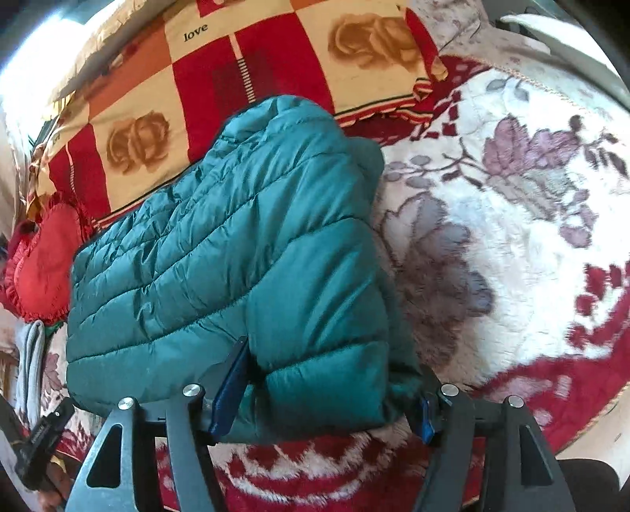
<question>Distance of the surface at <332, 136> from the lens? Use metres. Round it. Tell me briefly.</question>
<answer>Maybe 0.11m.</answer>
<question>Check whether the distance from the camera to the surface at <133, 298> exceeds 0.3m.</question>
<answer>nope</answer>
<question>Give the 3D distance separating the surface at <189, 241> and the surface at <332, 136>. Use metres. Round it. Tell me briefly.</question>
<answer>I'd say 0.10m.</answer>
